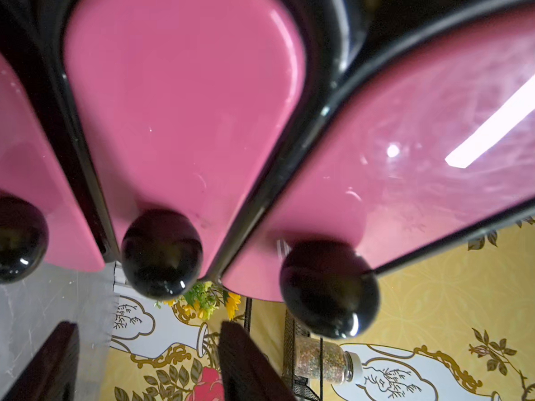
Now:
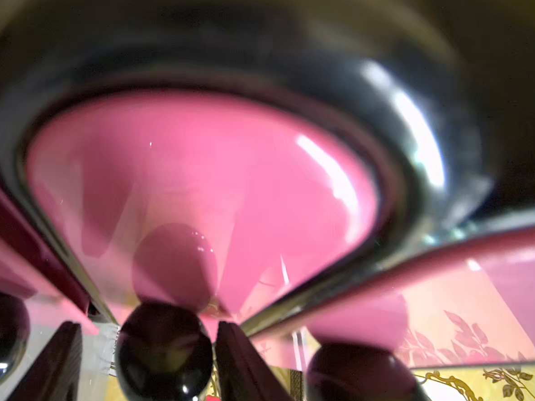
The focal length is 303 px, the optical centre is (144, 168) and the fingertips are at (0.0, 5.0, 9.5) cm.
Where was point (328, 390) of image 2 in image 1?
[296, 280]
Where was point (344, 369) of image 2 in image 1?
[308, 255]
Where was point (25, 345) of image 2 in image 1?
[43, 253]
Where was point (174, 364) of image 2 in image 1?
[171, 259]
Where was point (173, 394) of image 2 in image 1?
[167, 277]
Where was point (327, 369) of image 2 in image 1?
[296, 260]
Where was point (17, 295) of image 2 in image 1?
[40, 207]
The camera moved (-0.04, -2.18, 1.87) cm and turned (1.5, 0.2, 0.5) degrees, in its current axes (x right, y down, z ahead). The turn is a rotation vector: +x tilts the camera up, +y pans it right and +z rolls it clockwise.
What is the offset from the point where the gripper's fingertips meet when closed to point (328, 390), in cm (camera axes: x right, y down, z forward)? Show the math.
In image 1: (296, 280)
Lens distortion: small
With the camera's turn undone = (296, 280) rotated by (-1.5, -0.2, -0.5) degrees = (297, 288)
Disparity in y = 288 - 390 = -102 px
Pixels from centre = 288 - 168 = 120 px
Depth = (focal length * move down - pixels from centre * move ahead) / disparity = (303 * (-2.18) - 120 * 1.87) / (-102) = (-660.54 - 224.4) / (-102) = -884.94 / (-102) = 8.7 cm
Right of the camera ~ 5.3 cm
Down from the camera ~ 6.0 cm
From the fingertips = (right, down, depth) - fingertips = (5.3, 6.0, 8.7) - (0.0, 5.0, 9.5) = (5.3, 1.0, -0.8) cm
Between the fingers? no
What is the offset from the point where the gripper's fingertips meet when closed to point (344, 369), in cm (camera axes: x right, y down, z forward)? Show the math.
In image 1: (308, 255)
Lens distortion: small
With the camera's turn undone = (308, 255) rotated by (-1.5, -0.2, -0.5) degrees = (309, 262)
Disparity in y = 262 - 369 = -107 px
Pixels from centre = 262 - 168 = 94 px
Depth = (focal length * move down - pixels from centre * move ahead) / disparity = (303 * (-2.18) - 94 * 1.87) / (-107) = (-660.54 - 175.78) / (-107) = -836.32 / (-107) = 7.8 cm
Right of the camera ~ 5.2 cm
Down from the camera ~ 4.9 cm
From the fingertips = (right, down, depth) - fingertips = (5.2, 4.9, 7.8) - (0.0, 5.0, 9.5) = (5.2, -0.1, -1.7) cm
Between the fingers? no
